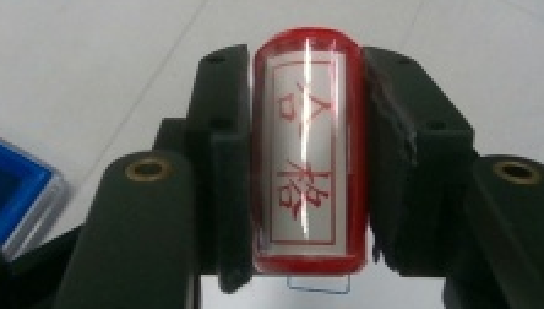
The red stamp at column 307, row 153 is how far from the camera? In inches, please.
Approximately 4.0 in
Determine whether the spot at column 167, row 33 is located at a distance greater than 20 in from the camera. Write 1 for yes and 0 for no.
0
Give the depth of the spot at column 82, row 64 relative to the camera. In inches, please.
Approximately 8.9 in
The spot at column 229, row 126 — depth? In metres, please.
Approximately 0.086 m
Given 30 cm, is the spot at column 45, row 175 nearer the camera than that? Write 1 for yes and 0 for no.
1
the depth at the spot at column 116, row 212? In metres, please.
Approximately 0.071 m
